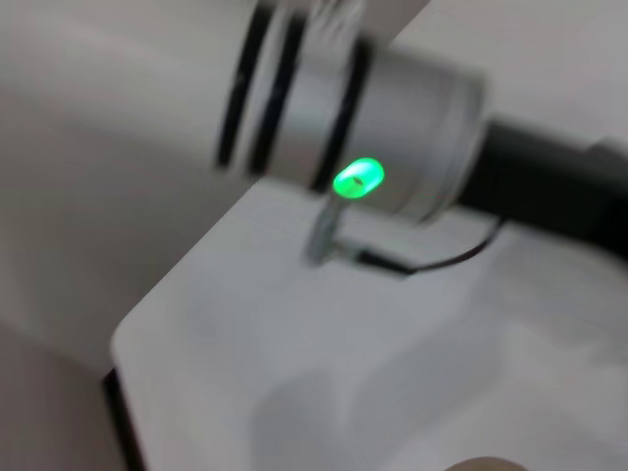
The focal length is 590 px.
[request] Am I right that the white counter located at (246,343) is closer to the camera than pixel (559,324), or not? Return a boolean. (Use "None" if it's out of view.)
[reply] false
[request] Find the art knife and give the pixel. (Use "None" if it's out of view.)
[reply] None
